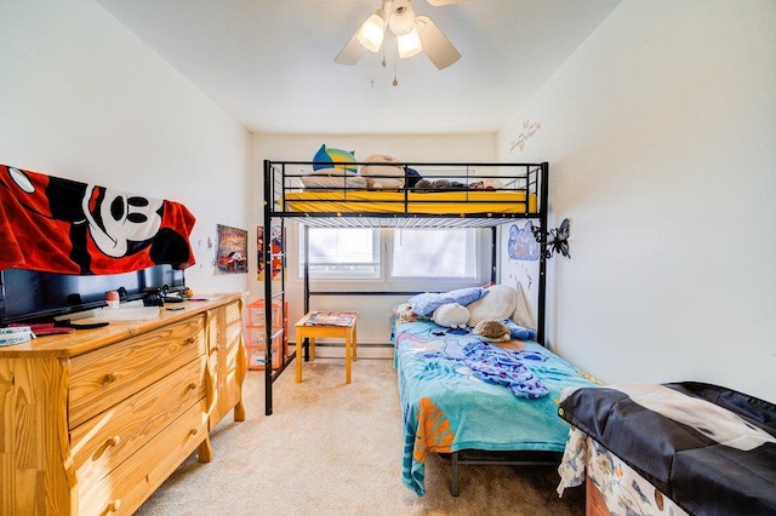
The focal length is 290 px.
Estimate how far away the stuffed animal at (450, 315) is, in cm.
296.5
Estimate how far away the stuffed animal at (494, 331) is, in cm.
260.7
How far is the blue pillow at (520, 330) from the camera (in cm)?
263.3
